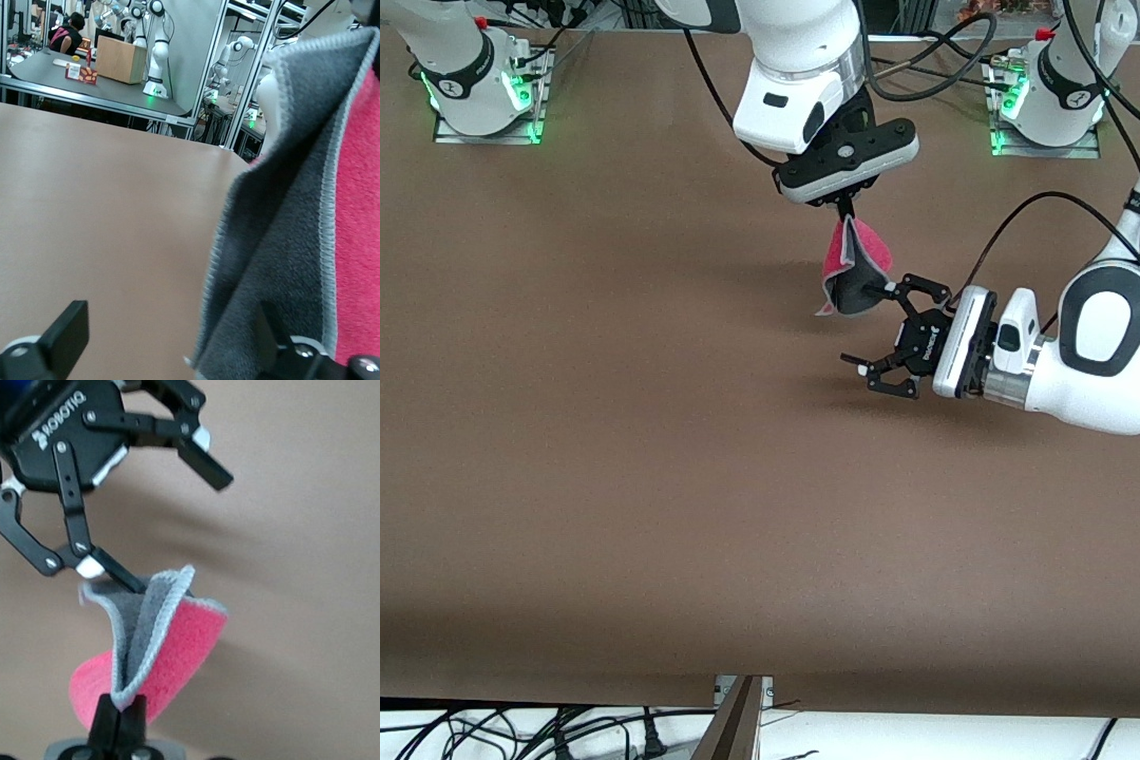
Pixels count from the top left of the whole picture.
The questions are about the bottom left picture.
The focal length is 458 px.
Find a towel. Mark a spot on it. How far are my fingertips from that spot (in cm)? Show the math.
Where the fingertips would meet: at (125, 722), depth ≈ 16.4 cm
Towel: at (163, 639), depth ≈ 15.7 cm
Ahead = object depth - fingertip depth = 15.7 - 16.4 = -0.7 cm
Right of the fingertips ≈ 1.4 cm
Down from the fingertips ≈ -3.2 cm
Straight-line distance = √(ahead² + right² + down²) = √((-0.7)² + 1.4² + (-3.2)²) = 3.6 cm
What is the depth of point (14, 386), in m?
0.240
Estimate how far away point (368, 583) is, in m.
0.498
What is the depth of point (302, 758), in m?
0.501
